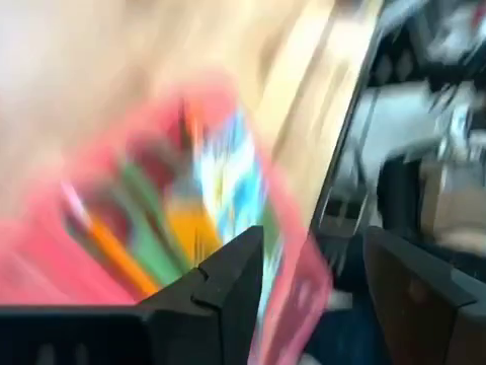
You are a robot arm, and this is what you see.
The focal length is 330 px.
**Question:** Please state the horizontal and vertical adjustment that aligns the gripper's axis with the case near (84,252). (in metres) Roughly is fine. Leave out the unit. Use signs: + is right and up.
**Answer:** [-0.12, -0.04]

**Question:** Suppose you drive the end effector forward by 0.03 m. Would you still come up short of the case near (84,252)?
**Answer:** Yes

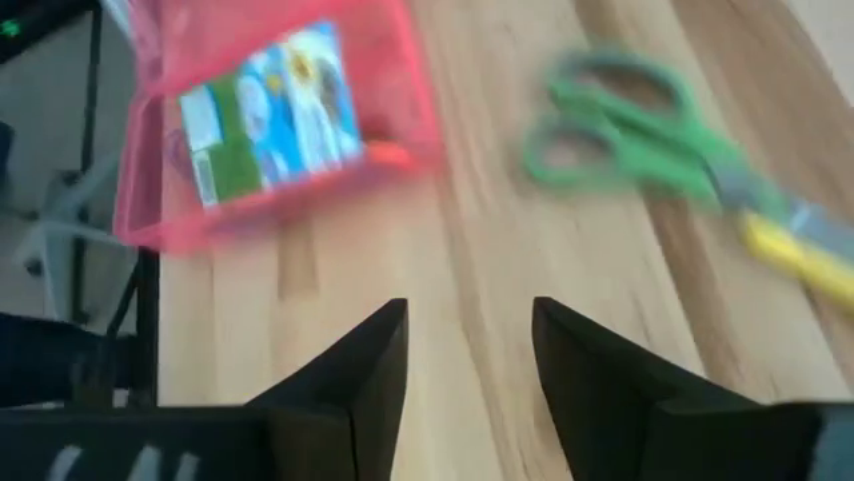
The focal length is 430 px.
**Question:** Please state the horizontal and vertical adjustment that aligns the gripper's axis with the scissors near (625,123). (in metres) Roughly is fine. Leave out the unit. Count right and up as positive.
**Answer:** [+0.08, +0.04]

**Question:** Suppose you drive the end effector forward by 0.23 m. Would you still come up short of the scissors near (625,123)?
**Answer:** No

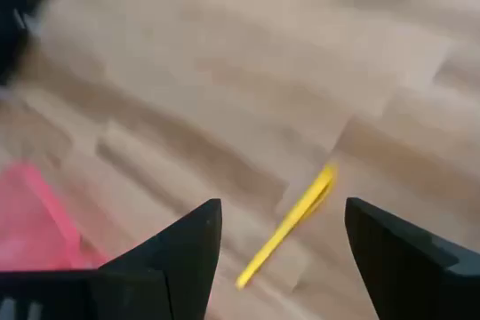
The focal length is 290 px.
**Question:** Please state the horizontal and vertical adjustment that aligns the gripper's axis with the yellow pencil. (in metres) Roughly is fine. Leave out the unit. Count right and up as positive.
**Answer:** [+0.02, -0.09]

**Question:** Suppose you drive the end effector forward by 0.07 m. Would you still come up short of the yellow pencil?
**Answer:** Yes

